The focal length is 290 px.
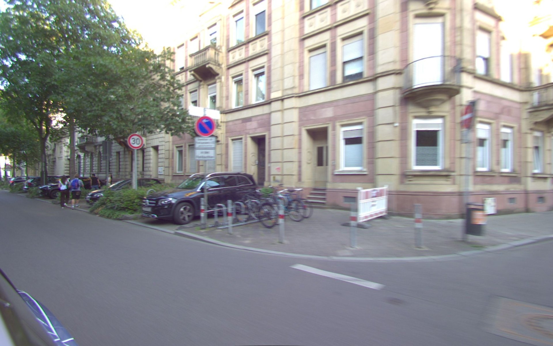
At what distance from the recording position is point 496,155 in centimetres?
1124

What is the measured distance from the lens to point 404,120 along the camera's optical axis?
33.6 feet

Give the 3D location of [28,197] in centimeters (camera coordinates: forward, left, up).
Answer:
(2271, 1927, -192)

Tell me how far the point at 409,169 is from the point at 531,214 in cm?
595

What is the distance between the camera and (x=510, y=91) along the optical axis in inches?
464

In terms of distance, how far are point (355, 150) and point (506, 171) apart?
595 centimetres

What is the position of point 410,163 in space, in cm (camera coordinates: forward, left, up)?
(1011, -488, 30)

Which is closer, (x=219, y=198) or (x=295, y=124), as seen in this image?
(x=219, y=198)

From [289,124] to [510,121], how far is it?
908 centimetres

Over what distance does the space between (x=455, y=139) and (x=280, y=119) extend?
7272 mm

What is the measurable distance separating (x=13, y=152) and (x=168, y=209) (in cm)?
3192

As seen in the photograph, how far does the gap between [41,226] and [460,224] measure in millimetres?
13063

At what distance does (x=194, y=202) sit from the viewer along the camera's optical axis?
31.9ft

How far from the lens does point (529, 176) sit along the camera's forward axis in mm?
12108

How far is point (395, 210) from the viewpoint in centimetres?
1015

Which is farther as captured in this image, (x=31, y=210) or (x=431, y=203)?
(x=31, y=210)

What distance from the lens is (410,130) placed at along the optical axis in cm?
1013

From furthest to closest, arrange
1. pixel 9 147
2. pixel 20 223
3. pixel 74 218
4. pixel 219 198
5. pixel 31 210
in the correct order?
pixel 9 147 → pixel 31 210 → pixel 74 218 → pixel 20 223 → pixel 219 198

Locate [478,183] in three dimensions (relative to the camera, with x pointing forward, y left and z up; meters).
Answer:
(10.70, -7.69, -0.42)

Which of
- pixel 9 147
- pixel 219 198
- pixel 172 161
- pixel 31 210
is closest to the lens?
pixel 219 198

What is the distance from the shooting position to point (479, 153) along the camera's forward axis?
35.8ft

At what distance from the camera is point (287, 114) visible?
13.6 m
